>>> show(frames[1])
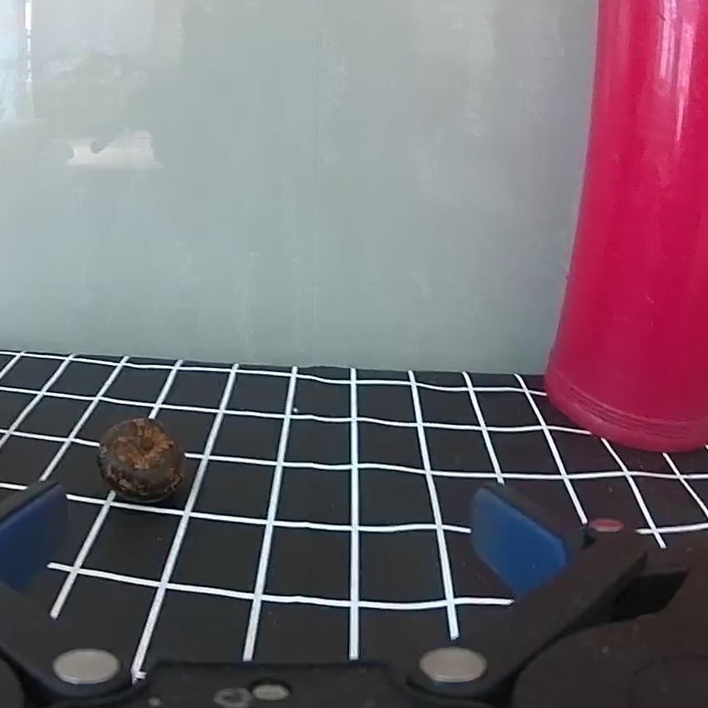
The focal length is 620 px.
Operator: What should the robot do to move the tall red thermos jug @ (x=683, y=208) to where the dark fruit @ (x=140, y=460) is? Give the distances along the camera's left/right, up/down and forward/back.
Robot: 28.8 cm to the left, 12.9 cm down and 0.4 cm back
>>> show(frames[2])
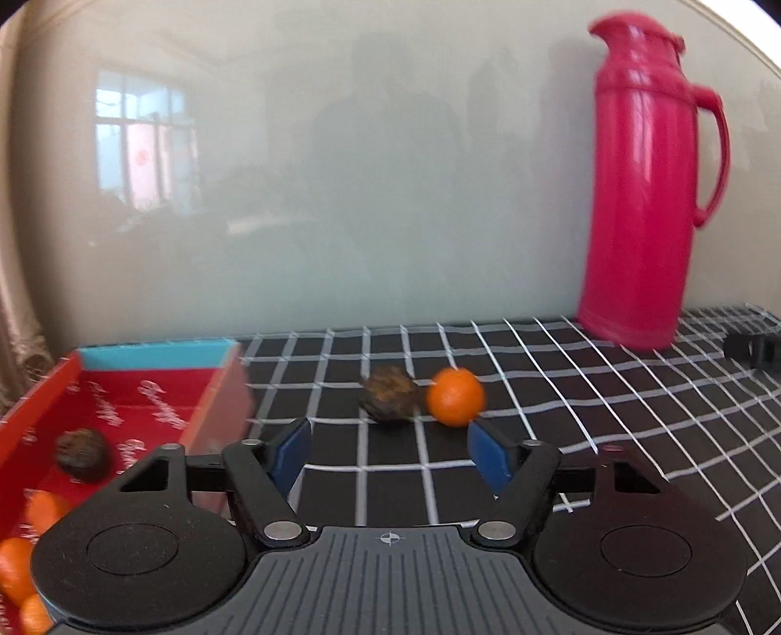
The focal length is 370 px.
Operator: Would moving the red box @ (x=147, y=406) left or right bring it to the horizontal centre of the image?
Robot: right
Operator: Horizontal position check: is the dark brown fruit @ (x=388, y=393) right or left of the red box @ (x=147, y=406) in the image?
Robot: right
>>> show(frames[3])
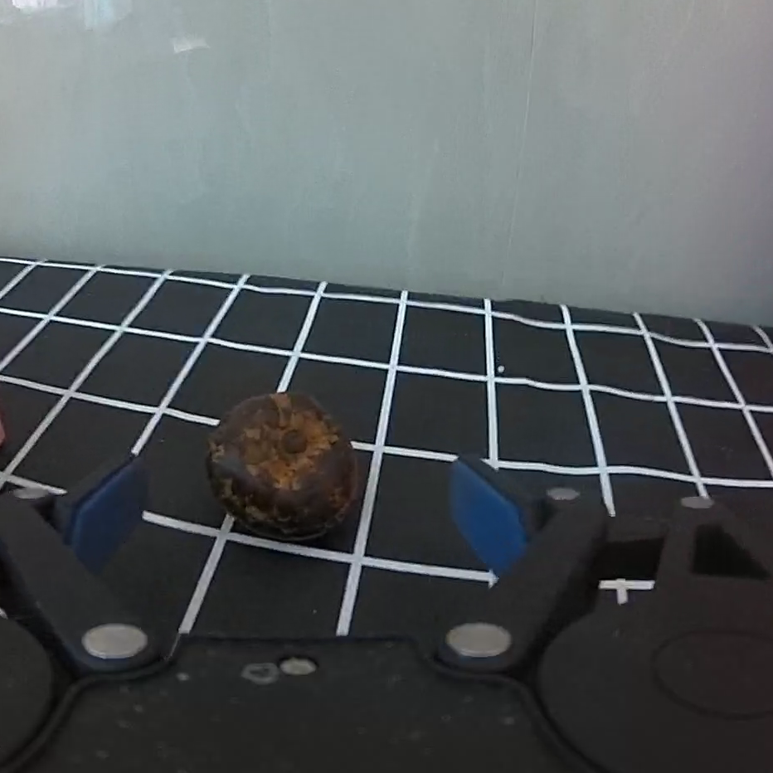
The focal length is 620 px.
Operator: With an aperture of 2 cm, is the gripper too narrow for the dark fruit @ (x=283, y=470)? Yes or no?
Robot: yes
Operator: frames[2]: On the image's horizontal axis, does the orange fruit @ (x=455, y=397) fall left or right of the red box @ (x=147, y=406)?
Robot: right
